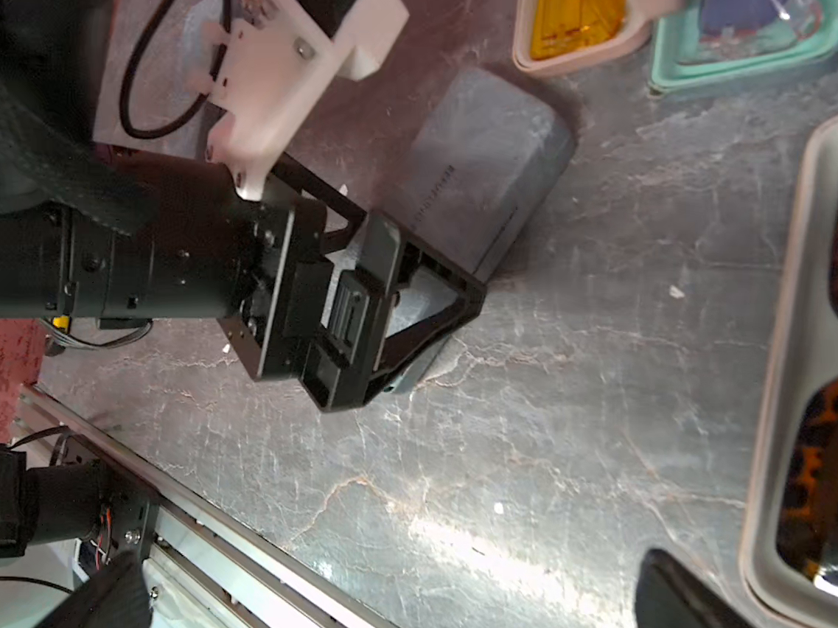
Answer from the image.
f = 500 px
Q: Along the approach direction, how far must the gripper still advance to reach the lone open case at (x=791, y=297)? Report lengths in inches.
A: 4.1 in.
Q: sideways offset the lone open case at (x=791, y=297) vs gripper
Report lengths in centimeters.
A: Right 14.8 cm.
